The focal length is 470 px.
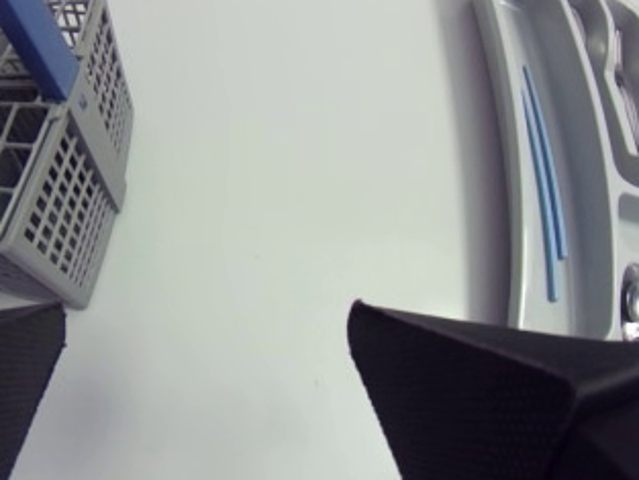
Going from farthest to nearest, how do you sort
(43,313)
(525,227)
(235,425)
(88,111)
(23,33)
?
(525,227)
(235,425)
(88,111)
(23,33)
(43,313)

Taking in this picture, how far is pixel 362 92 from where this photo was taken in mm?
330

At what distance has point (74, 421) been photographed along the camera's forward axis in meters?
0.219

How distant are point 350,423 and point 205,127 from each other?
0.684 feet

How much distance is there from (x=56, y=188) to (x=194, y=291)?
0.111 metres

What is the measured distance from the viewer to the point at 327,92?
32.5 centimetres

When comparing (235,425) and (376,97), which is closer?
(235,425)

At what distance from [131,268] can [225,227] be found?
0.062m

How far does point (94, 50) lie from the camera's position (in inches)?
7.41

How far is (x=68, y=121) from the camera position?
0.541ft

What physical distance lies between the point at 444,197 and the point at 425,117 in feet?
0.212

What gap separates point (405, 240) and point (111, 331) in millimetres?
186

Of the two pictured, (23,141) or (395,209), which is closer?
(23,141)

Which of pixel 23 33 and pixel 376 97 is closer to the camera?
pixel 23 33

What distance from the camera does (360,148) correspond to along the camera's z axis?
1.024 feet

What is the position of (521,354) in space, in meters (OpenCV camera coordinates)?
(0.029, 0.016, 0.060)

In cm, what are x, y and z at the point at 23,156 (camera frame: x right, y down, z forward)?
(-11.2, -3.1, 14.9)

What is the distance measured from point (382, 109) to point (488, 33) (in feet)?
0.422

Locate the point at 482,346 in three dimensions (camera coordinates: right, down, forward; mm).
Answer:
(25, 16, 65)

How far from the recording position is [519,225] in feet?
0.889

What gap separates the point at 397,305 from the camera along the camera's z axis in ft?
0.911

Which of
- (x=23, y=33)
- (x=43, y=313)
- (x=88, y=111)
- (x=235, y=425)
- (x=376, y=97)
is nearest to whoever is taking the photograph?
(x=43, y=313)

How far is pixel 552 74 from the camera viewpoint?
364mm
